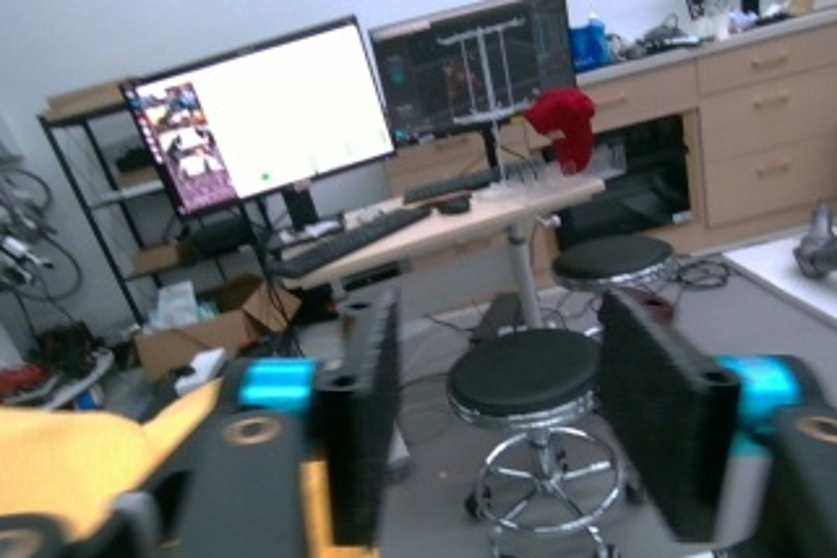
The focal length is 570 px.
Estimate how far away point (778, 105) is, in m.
2.25
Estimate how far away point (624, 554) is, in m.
1.24
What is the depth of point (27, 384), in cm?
235.6
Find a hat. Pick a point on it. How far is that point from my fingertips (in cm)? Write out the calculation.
Where the fingertips would meet: pixel (488, 345), depth ≈ 11.2 cm
Hat: pixel (559, 110), depth ≈ 131.6 cm
Ahead = object depth − fingertip depth = 131.6 − 11.2 = 120.4 cm
Right of the fingertips ≈ 26.0 cm
Down from the fingertips ≈ -47.4 cm
Distance = √(ahead² + right² + down²) = √(120.4² + 26.0² + (-47.4)²) = 132.0 cm
